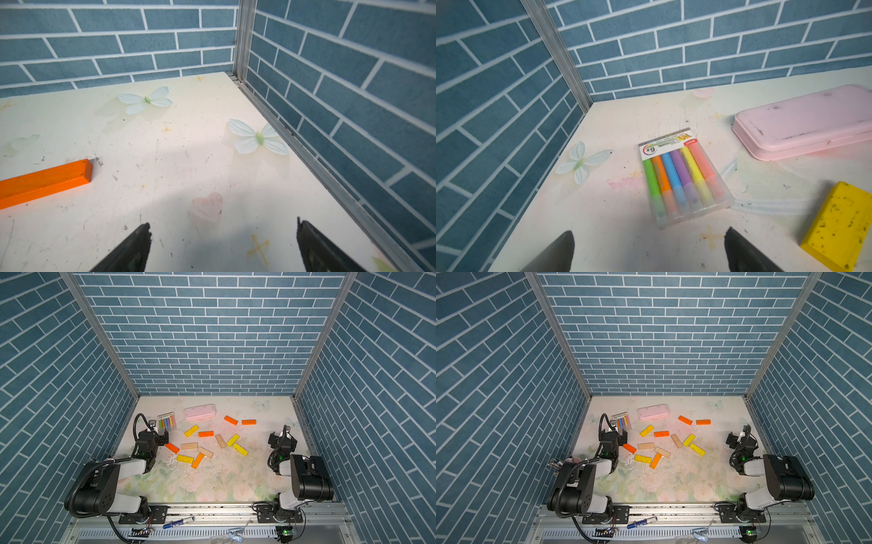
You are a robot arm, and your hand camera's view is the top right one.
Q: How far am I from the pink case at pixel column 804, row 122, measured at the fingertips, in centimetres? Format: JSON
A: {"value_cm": 26.2}
